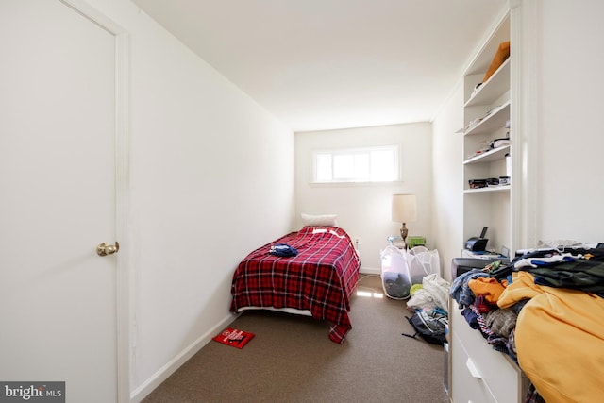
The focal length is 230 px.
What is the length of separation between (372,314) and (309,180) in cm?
250

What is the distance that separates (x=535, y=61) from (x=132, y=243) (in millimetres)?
2500

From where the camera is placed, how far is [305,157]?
14.1ft

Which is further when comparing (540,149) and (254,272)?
(254,272)

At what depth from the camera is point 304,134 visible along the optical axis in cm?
431

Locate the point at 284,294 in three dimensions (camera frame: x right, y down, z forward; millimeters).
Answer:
(-168, 899, 2205)

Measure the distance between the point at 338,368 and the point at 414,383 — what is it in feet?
1.69

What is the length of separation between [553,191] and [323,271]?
1.61 metres

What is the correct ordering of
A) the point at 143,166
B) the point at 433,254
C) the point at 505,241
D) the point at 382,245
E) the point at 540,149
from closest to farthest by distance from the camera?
the point at 540,149 → the point at 143,166 → the point at 505,241 → the point at 433,254 → the point at 382,245

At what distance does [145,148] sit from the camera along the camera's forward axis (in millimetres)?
1492

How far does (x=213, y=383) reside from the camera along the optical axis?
156 centimetres

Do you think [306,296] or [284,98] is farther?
[284,98]

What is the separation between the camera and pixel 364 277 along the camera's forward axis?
371 centimetres

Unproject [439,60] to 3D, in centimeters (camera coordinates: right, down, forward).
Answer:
(122, -125, 203)

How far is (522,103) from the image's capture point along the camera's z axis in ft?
4.26

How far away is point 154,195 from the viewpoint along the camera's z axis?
1550mm

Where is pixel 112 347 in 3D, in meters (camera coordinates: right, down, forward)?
(-1.07, 0.83, 1.30)

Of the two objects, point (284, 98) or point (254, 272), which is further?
point (284, 98)

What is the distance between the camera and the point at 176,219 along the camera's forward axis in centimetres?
172

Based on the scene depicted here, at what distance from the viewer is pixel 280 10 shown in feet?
4.79

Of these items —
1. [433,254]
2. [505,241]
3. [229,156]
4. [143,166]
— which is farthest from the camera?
[433,254]

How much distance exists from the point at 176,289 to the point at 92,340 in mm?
533

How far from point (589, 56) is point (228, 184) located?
244 centimetres
